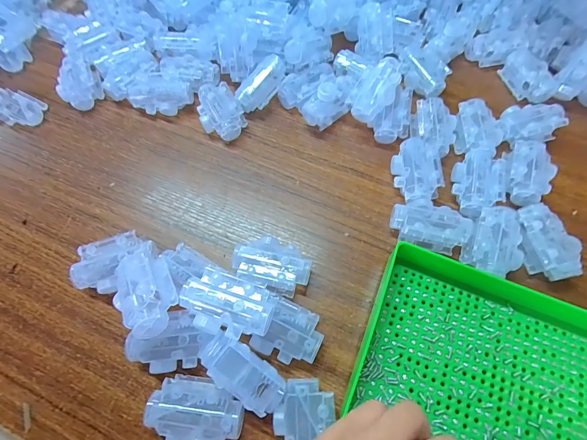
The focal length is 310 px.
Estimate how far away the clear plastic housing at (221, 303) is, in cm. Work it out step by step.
Opposite edges: (182, 287), (270, 323)
Actual span ≈ 7.4 cm
Span in pixels = √((270 - 182)² + (323 - 287)²) = 95 px
Distance from the camera = focal length · actual span / span in pixels = 310 · 7.4 / 95 = 24.1 cm
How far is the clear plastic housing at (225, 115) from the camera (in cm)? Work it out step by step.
Opposite edges: (224, 81), (224, 141)
Actual span ≈ 6.8 cm
Span in pixels = 141 - 81 = 60 px
Distance from the camera = focal length · actual span / span in pixels = 310 · 6.8 / 60 = 35.1 cm
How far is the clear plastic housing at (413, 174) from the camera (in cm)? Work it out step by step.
Opposite edges: (417, 137), (417, 200)
Actual span ≈ 6.5 cm
Span in pixels = 200 - 137 = 63 px
Distance from the camera = focal length · actual span / span in pixels = 310 · 6.5 / 63 = 32.0 cm
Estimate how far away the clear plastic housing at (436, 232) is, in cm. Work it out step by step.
Opposite edges: (392, 210), (469, 236)
Actual span ≈ 7.8 cm
Span in pixels = √((469 - 392)² + (236 - 210)²) = 81 px
Distance from the camera = focal length · actual span / span in pixels = 310 · 7.8 / 81 = 29.9 cm
